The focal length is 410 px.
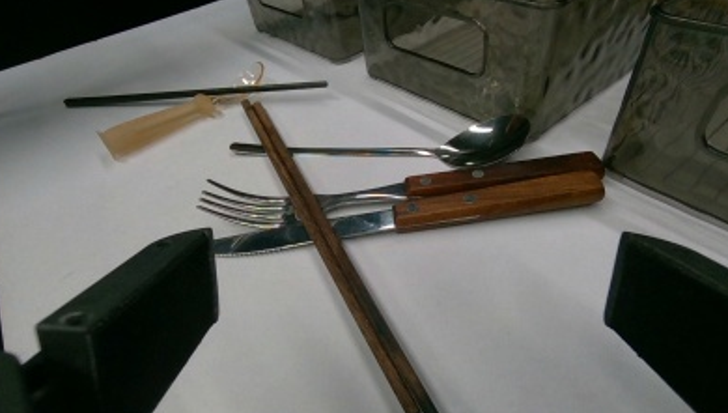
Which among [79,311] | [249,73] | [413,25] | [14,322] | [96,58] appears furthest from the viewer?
[96,58]

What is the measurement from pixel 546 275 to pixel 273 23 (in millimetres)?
341

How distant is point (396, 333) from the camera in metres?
0.16

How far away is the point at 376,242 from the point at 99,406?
0.14 m

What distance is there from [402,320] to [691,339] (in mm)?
104

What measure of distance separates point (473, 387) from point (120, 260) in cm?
18.2

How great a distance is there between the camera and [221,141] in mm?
279

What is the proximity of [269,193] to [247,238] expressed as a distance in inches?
1.41

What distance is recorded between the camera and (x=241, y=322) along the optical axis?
172 mm

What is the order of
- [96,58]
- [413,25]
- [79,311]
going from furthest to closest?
[96,58] → [413,25] → [79,311]

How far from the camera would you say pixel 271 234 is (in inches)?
7.95

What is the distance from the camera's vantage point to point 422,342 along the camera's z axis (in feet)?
0.50

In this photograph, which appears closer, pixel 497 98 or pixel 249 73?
pixel 497 98

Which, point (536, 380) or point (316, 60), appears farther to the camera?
point (316, 60)

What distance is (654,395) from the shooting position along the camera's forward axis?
0.13m

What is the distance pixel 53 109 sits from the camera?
0.36 metres

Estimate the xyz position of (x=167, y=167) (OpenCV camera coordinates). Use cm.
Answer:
(-12.9, -2.6, 26.6)

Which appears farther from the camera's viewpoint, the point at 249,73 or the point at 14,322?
the point at 249,73

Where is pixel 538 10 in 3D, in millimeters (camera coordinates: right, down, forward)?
(80, -89, 184)

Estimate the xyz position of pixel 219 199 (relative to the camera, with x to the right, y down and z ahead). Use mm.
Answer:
(-83, -4, 233)

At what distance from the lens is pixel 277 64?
35.8 centimetres

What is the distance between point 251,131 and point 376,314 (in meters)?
0.17

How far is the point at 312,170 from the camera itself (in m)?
0.24
